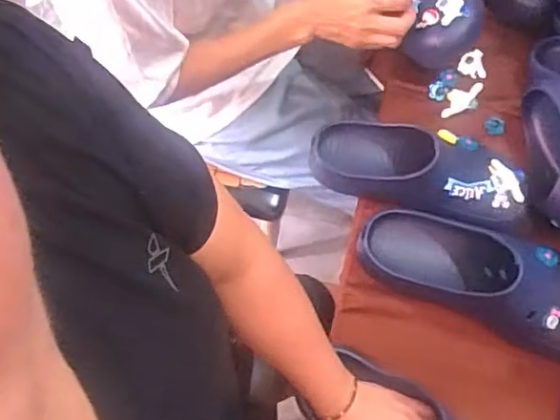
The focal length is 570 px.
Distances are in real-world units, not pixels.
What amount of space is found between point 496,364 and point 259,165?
443 mm

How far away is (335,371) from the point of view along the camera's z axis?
0.554 metres

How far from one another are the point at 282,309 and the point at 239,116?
44.8 centimetres

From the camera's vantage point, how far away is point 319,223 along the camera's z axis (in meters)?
1.428

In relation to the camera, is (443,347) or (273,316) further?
(443,347)

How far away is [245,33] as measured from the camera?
27.82 inches

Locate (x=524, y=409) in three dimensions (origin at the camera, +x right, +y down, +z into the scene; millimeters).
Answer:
(282, 230, 647)

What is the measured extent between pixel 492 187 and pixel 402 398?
0.868 ft

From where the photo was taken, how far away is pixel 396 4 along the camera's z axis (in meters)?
0.670

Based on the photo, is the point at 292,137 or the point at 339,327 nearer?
the point at 339,327

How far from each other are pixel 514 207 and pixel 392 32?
25.6 centimetres

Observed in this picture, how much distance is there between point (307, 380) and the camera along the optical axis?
0.550 metres

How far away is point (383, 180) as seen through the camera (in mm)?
668

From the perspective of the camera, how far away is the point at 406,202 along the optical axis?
67.9cm

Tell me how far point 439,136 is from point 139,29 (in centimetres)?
35.8

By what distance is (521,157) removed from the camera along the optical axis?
76.6cm

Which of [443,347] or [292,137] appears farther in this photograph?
[292,137]

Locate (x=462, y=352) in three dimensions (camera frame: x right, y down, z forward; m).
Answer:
(0.218, 0.171, 0.672)

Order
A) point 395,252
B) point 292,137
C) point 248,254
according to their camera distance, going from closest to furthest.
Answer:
point 248,254 → point 395,252 → point 292,137

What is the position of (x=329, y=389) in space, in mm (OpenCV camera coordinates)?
(49, 178, 559)

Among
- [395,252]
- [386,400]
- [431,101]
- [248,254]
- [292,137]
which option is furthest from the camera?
[292,137]

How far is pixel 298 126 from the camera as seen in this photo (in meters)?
0.863

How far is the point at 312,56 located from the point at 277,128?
15.4 centimetres
